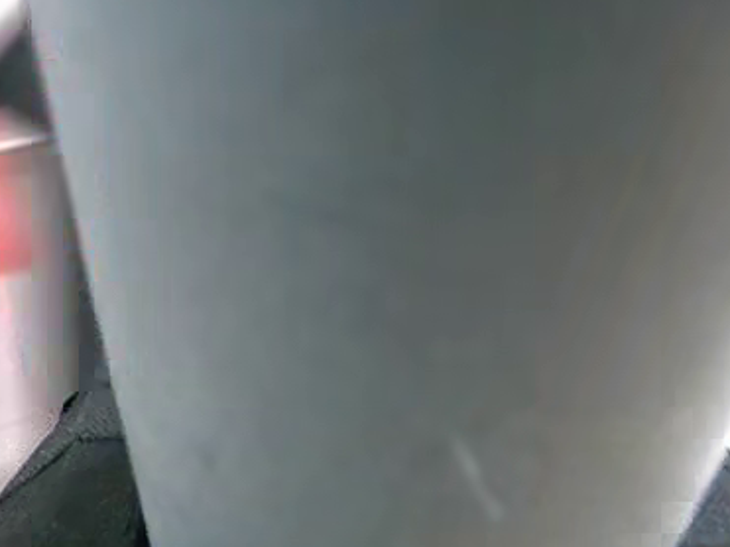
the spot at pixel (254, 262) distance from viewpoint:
0.044 m
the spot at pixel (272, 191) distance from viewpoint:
0.042 m
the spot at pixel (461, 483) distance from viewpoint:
0.052 m
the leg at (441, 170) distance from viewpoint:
0.040 m
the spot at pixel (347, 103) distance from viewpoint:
0.038 m
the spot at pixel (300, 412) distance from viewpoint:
0.050 m
